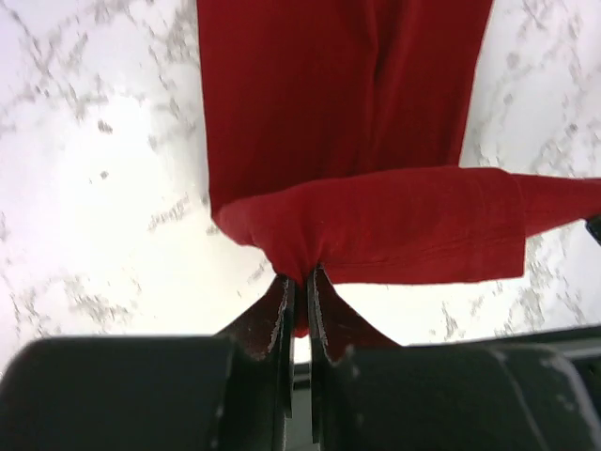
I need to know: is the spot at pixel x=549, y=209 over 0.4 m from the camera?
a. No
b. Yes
a.
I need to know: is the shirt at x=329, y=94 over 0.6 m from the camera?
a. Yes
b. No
b.
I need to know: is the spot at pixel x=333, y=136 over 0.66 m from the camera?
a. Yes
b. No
b.
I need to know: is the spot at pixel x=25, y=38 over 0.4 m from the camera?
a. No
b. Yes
a.
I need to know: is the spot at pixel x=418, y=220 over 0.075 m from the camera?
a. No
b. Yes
b.
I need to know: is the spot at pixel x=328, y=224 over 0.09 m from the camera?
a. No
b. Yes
b.
